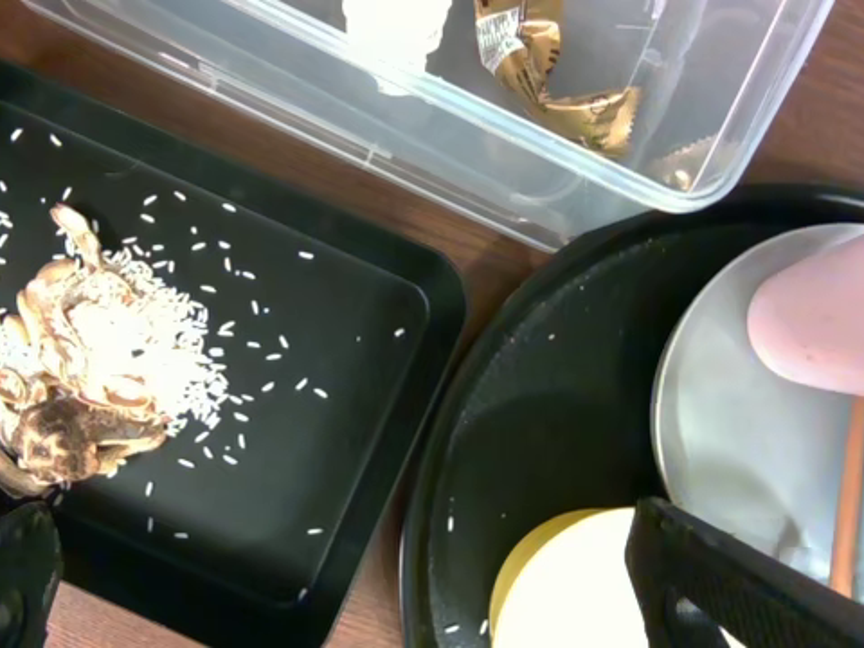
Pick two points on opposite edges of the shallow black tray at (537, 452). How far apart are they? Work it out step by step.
Real size ≈ 26.7 cm
Opposite edges: (403, 610), (767, 187)
Apparent size = √((767 - 403)² + (610 - 187)²) = 558 px
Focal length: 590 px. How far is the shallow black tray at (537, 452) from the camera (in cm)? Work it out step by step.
Depth = focal length · real size / apparent size = 590 · 26.7 / 558 = 28.2 cm
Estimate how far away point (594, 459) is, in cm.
28.6
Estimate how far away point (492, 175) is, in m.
0.287
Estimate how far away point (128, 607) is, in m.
0.236
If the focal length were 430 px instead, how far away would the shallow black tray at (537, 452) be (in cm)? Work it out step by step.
Depth = focal length · real size / apparent size = 430 · 26.7 / 558 = 20.6 cm
